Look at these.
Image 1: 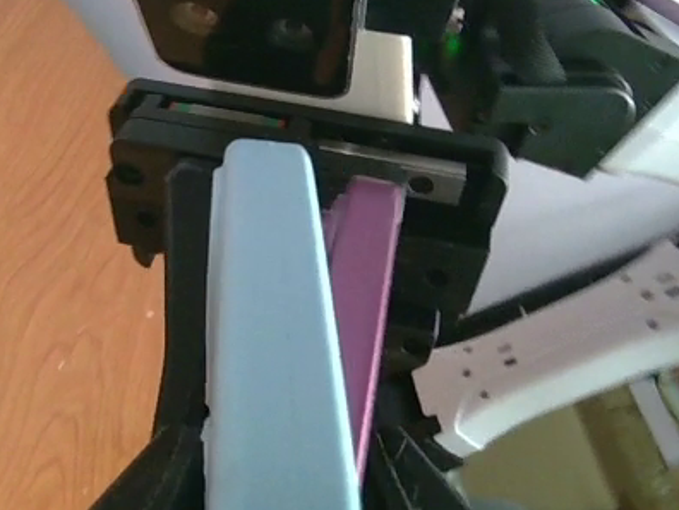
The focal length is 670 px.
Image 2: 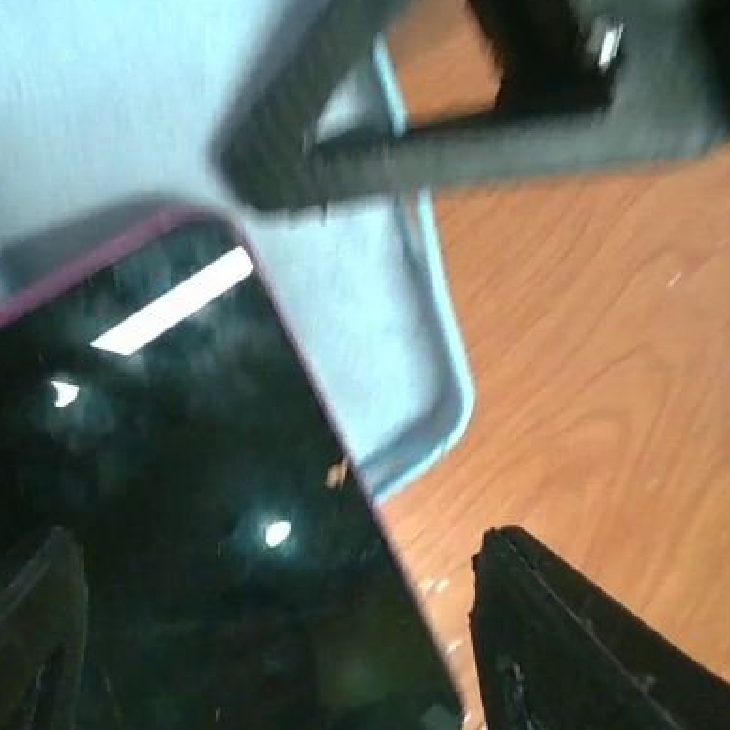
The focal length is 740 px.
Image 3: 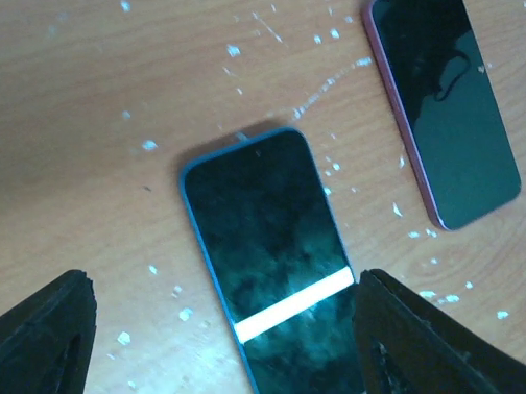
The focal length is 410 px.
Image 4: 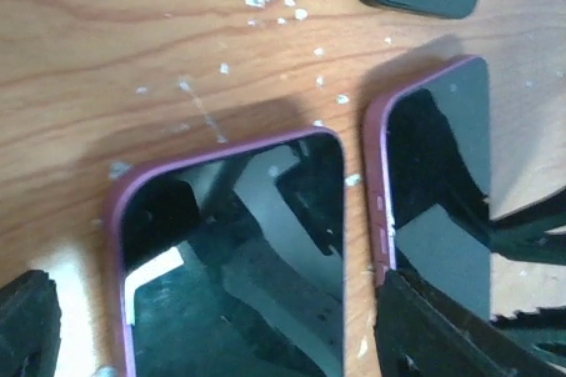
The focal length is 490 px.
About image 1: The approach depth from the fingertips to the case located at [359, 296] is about 4.5 cm.
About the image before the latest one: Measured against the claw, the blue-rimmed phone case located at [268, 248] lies right.
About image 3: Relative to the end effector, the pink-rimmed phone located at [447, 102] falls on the right.
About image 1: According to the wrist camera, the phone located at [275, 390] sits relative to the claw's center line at 2.5 cm up.
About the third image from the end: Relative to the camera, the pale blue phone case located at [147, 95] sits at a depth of 12.2 cm.
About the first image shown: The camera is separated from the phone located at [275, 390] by 7.2 cm.
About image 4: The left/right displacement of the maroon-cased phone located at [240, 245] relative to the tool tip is 0.6 cm right.
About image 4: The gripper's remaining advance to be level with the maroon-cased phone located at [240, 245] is 2.4 cm.
